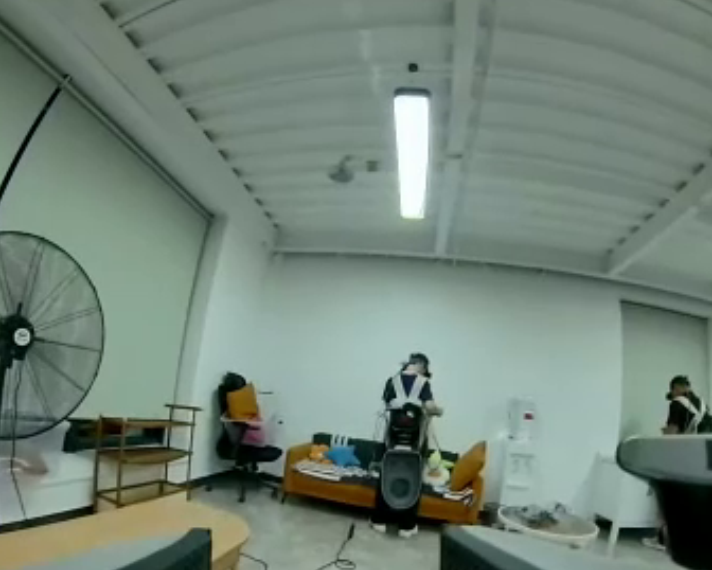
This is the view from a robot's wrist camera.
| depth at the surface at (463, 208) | 2.980 meters |
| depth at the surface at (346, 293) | 3.552 meters |
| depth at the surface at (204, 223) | 2.871 meters |
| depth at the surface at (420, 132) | 1.799 meters |
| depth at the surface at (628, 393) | 2.754 meters |
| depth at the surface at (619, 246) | 2.895 meters |
